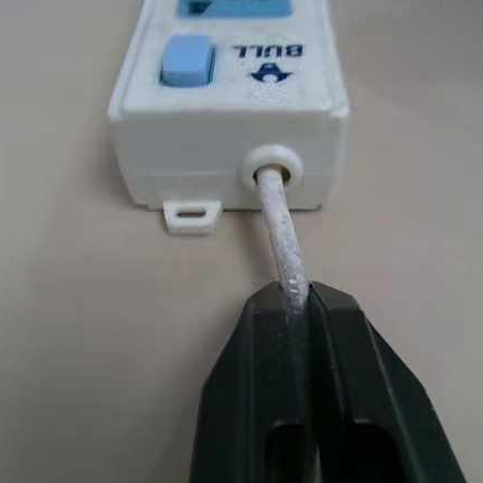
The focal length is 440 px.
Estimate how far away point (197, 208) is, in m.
0.118
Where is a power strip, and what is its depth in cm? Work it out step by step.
Position in the image: (231, 90)
Opposite edges: (108, 116), (349, 116)
Apparent span = 349 − 108 = 241 px
Physical span ≈ 5.6 cm
Depth = focal length × physical span / apparent span = 440 × 5.6 / 241 = 10.2 cm
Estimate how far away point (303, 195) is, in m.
0.117
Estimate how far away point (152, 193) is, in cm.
11.6
